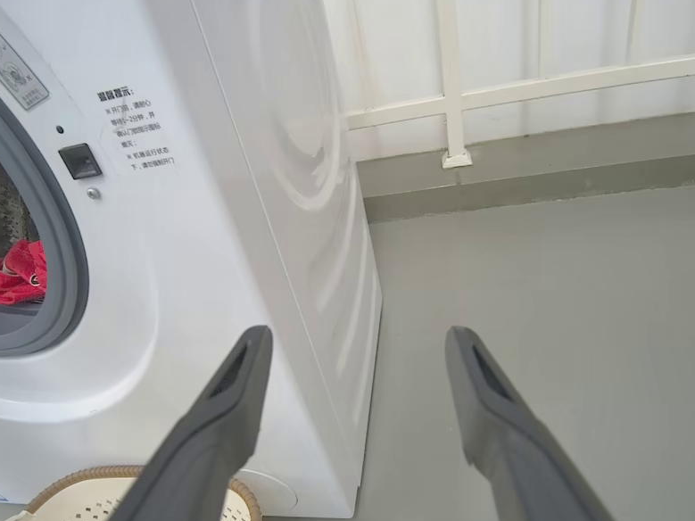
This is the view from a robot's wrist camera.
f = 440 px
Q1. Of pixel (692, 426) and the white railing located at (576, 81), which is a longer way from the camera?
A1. The white railing located at (576, 81) is the farther one.

